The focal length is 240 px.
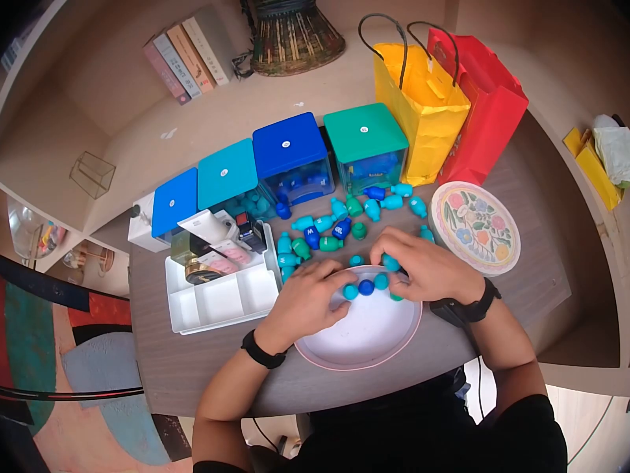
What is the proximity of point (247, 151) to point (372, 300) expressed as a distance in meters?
0.342

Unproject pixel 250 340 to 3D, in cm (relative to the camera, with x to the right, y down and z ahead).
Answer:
(-9.6, 15.2, 32.4)

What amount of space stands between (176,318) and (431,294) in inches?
18.93

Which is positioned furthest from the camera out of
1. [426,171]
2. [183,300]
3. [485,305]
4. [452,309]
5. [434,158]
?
[183,300]

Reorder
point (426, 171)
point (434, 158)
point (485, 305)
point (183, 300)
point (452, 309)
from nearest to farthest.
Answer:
point (485, 305), point (452, 309), point (434, 158), point (426, 171), point (183, 300)

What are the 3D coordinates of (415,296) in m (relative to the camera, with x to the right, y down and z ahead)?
(0.131, 0.078, 0.294)

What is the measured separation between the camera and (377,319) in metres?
0.379

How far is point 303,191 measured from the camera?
476mm

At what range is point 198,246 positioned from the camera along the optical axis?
404 millimetres

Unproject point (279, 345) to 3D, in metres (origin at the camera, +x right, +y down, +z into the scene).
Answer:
(-0.051, 0.153, 0.318)

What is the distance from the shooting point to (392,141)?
0.363 m

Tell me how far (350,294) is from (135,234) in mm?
483

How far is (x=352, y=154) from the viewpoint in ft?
1.212

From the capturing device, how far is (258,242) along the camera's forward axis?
0.418m

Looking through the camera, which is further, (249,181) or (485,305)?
(249,181)

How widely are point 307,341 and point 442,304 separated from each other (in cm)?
23.0

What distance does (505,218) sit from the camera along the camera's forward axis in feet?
1.174

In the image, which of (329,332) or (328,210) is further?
(328,210)

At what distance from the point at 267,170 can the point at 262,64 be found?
42.9 cm

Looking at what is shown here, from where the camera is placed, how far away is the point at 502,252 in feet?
1.125

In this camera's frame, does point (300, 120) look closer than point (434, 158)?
No

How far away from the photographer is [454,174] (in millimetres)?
401

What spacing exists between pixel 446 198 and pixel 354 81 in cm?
36.8
